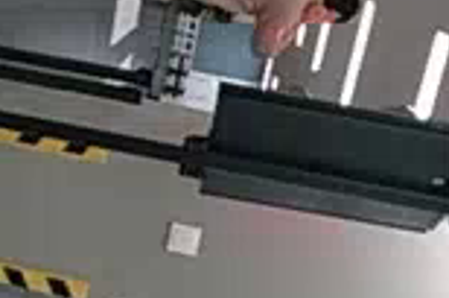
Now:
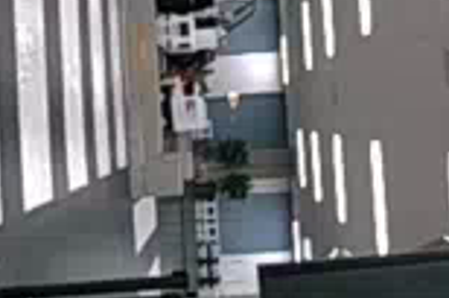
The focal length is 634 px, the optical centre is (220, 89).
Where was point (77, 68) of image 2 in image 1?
out of view
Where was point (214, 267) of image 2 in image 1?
[181, 79]
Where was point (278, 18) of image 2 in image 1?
out of view
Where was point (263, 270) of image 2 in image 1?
[225, 87]
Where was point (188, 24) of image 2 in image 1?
out of view
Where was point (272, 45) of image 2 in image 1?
out of view
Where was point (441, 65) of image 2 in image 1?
out of view
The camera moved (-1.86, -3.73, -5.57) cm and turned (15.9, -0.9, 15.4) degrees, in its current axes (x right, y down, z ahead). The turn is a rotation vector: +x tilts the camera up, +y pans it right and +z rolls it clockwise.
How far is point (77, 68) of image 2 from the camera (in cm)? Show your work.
Match in image 1: out of view, so can't triangulate
Depth by eye ≈ 454.2 cm
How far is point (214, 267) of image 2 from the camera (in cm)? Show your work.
Match in image 1: (181, 79)
Lens distortion: small
Without the rotation = (181, 79) rotated by (-15.9, 0.9, -15.4) degrees = (213, 267)
Parallax in x = 213 - 214 = -1 px, too small to triangulate
Depth by eye ≈ 1014.2 cm
